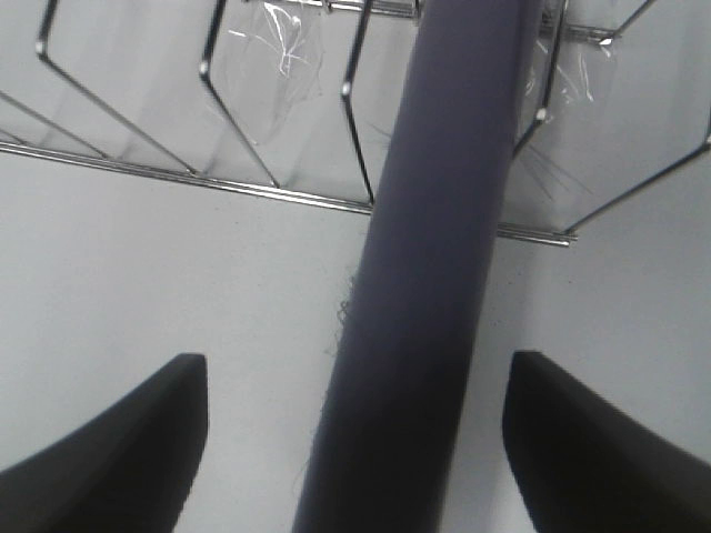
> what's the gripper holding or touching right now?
nothing visible between the fingers' tips
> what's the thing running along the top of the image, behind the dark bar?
It's a metal wire rack.
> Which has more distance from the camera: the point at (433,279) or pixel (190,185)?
pixel (190,185)
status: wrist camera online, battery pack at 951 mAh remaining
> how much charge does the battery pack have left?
The battery pack has 951 mAh remaining.
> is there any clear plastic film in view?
Yes, there's some crinkled clear plastic near the top.
